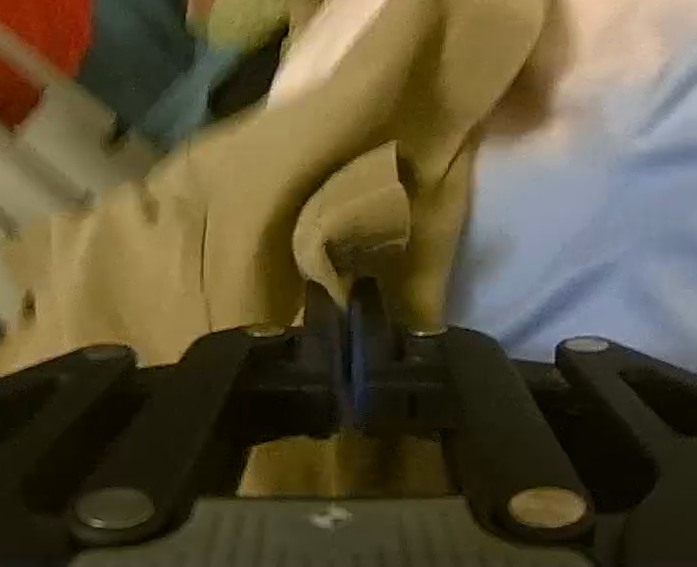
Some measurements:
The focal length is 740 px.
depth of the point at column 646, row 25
Around 17.5 centimetres.
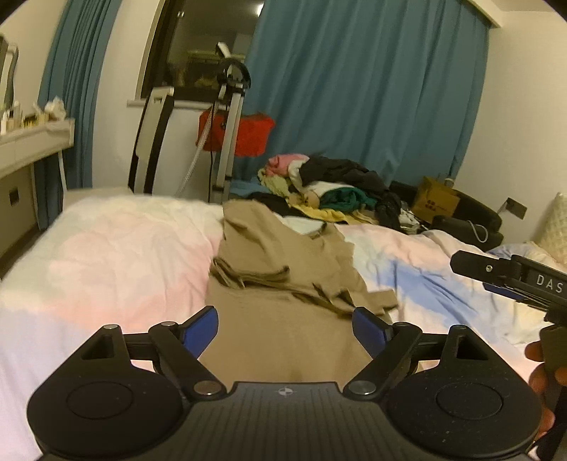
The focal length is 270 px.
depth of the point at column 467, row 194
Around 162.0 centimetres.
